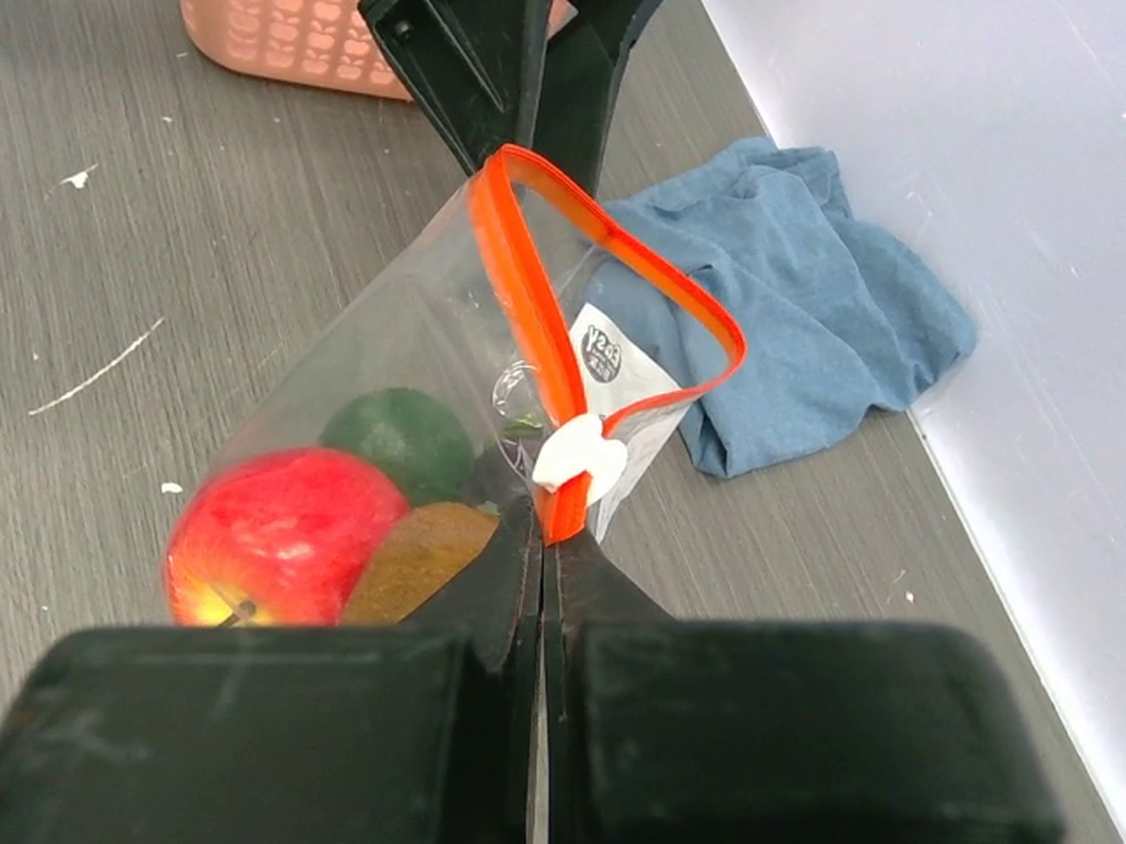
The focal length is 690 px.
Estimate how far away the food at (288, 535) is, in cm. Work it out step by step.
Physical span ≈ 6.8 cm
Opposite edges: (170, 537), (388, 534)
Span in the image = √((388 − 170)² + (537 − 534)²) = 218 px
Distance from the camera = focal length × physical span ÷ span in the image = 690 × 6.8 ÷ 218 = 21.5 cm
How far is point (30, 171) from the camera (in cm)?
37.4
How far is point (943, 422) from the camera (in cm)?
62.7
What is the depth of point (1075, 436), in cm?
54.4
